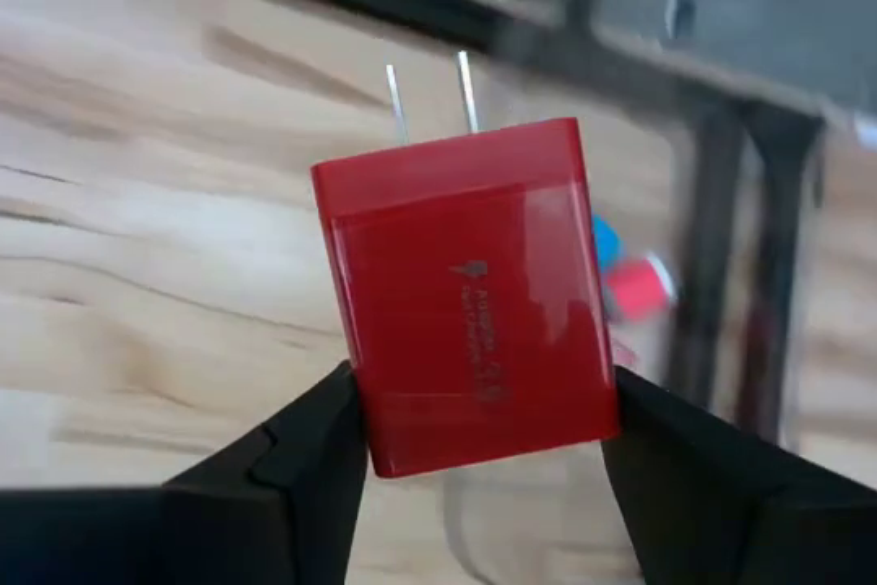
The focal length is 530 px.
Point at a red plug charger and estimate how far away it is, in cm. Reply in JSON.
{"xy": [460, 285], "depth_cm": 8.6}
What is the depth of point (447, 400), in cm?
8.8
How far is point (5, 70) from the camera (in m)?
0.25
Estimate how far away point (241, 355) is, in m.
0.27
